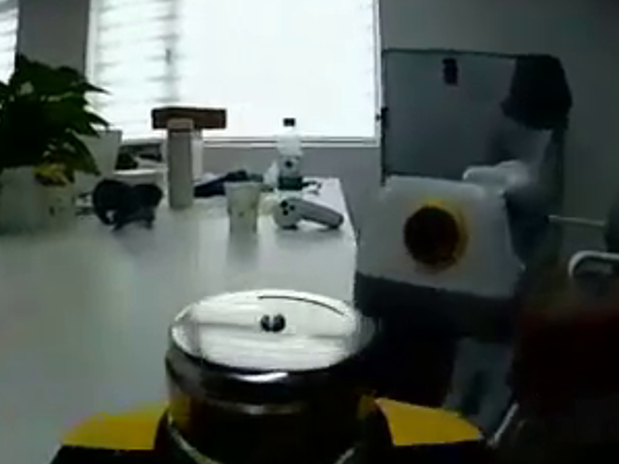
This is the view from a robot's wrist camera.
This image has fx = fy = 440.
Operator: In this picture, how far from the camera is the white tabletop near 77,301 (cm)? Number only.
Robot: 41.3
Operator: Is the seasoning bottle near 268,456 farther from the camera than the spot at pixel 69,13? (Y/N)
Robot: N
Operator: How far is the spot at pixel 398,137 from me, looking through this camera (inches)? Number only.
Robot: 76.2
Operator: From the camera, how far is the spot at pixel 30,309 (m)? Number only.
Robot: 0.380
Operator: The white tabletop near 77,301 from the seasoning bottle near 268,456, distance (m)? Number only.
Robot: 0.413
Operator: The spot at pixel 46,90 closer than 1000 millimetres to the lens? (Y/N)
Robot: Y
